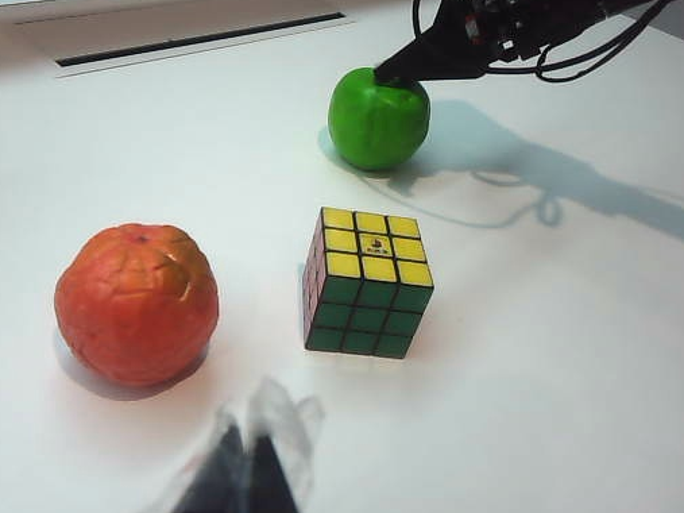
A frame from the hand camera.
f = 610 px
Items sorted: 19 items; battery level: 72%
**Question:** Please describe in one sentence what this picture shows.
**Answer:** A reddish-orange round fruit-like object, a puzzle cube with yellow and green faces visible, and a green apple-like object rest on a white surface, with a black mechanical arm touching the green object.

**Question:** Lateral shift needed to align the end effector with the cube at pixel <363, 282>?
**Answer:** Right: 3.7 cm.

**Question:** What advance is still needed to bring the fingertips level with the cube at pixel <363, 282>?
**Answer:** 18.7 cm.

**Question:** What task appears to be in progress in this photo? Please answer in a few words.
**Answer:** Robotic manipulation of tabletop objects

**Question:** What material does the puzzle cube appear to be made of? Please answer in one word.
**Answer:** Plastic

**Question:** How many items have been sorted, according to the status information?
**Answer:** A total of 19 items have been sorted.

